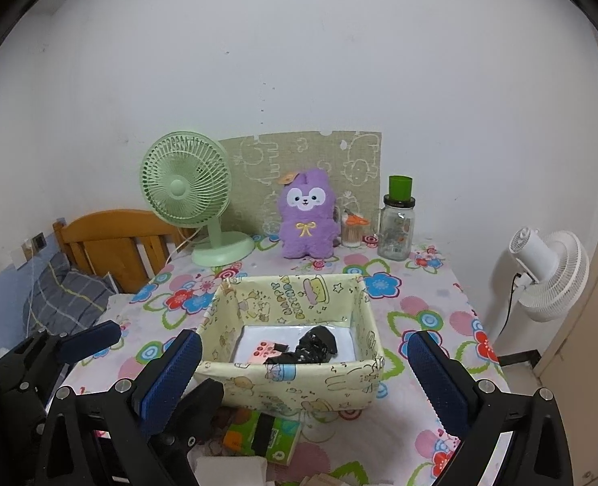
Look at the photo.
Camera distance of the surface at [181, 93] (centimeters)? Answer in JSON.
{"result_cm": 57.2}

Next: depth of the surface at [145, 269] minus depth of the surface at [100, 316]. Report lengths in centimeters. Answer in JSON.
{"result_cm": 19.0}

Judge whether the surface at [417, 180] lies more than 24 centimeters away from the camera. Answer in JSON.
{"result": true}

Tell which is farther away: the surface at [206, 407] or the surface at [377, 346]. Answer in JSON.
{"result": "surface at [377, 346]"}

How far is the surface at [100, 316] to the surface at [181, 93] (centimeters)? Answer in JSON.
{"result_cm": 82.1}

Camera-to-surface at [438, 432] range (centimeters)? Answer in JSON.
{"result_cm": 18.9}

